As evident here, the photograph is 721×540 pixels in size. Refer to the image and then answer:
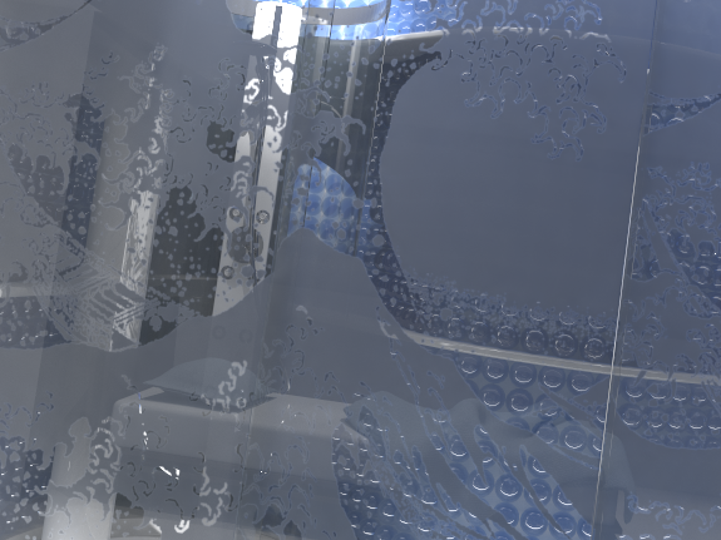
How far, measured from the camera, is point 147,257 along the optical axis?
11.6 ft

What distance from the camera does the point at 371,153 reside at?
344 centimetres

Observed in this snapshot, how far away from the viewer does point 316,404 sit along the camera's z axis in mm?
3457

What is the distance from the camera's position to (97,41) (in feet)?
11.6

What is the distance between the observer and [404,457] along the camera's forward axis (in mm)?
3432

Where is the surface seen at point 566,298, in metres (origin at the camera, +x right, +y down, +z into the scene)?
(0.63, 0.09, 3.38)

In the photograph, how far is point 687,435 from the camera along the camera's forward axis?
10.9 feet

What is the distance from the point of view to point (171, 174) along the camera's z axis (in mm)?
3525

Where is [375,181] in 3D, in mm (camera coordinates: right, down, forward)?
(47, -276, 3438)

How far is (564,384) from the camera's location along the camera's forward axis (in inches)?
133

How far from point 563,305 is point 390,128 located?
759mm

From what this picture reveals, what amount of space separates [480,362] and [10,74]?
5.77 ft

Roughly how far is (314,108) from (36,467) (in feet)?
4.67

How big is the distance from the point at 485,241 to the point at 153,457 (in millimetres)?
1233

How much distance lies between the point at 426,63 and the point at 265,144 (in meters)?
0.57

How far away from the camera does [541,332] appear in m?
3.39

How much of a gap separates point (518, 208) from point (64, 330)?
1.48 metres

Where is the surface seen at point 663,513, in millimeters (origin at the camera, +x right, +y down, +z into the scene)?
(900, 718, 3334)
